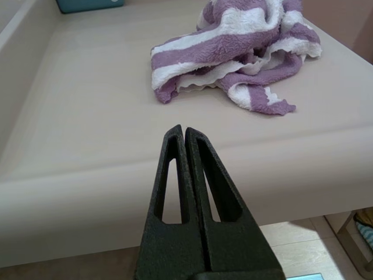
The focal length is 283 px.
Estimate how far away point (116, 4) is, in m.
0.45
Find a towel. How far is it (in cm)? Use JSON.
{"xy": [234, 45], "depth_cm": 25.8}
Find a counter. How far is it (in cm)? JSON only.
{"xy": [95, 97], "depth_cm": 28.8}
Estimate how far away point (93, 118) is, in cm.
26.6
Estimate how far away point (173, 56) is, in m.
0.27
